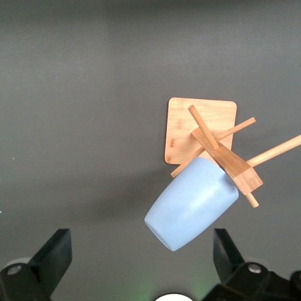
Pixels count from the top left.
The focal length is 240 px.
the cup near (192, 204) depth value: 0.28 m.
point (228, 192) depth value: 0.29 m.
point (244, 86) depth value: 0.57 m.
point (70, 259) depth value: 0.15 m.
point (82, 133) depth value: 0.60 m.
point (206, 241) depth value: 0.66 m.
